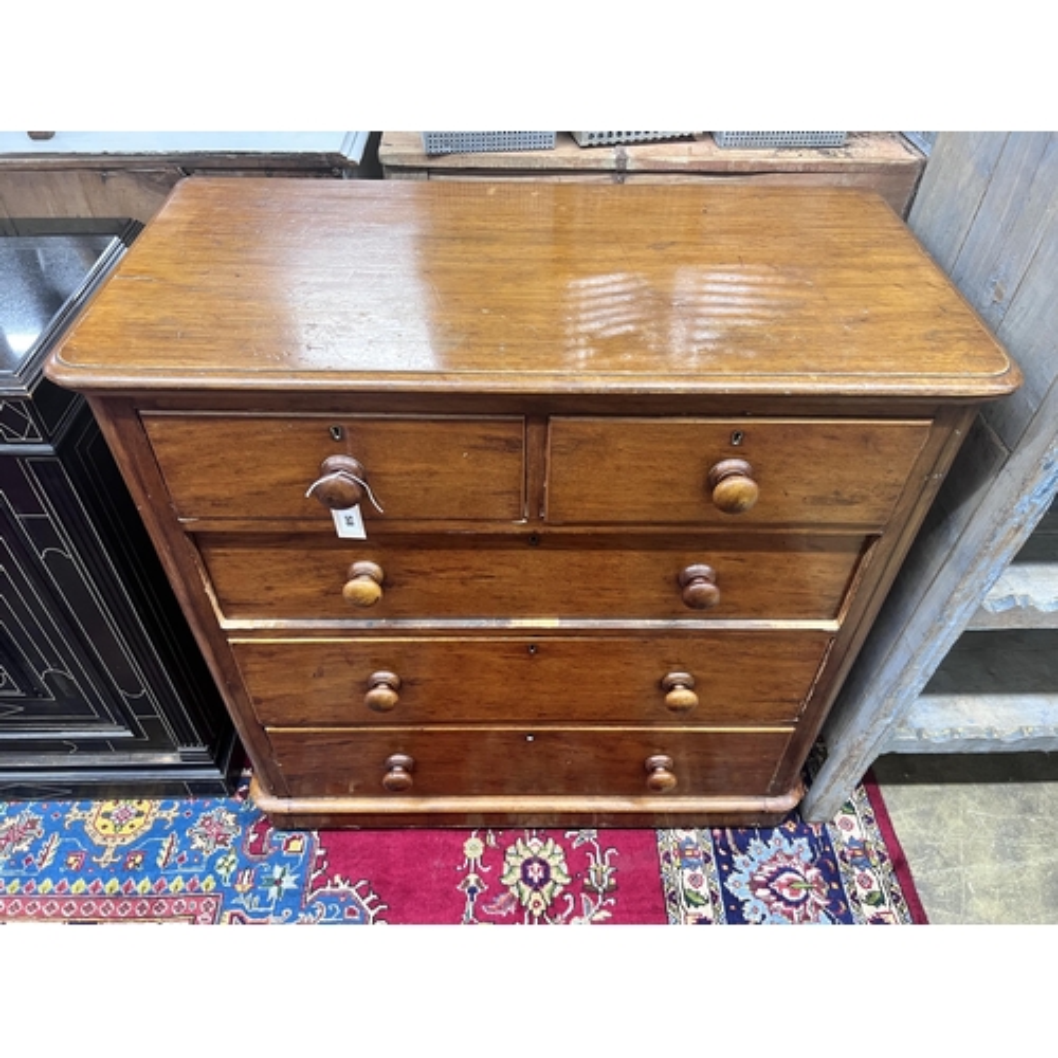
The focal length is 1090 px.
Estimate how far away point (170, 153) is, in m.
1.757
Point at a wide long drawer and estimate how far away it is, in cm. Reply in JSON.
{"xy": [534, 578], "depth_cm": 150.8}
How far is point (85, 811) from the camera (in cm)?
198.0
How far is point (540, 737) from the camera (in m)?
1.759
